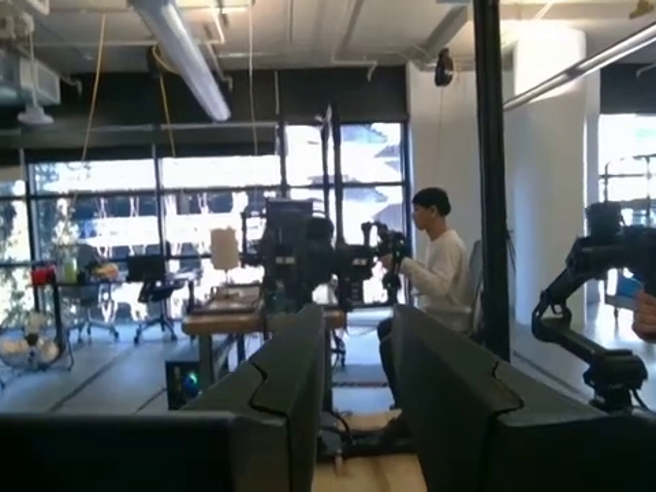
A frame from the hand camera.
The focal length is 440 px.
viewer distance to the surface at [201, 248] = 4.79 metres
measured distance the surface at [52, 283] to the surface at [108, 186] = 1.21 metres
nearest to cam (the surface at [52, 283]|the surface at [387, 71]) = The surface at [52, 283]
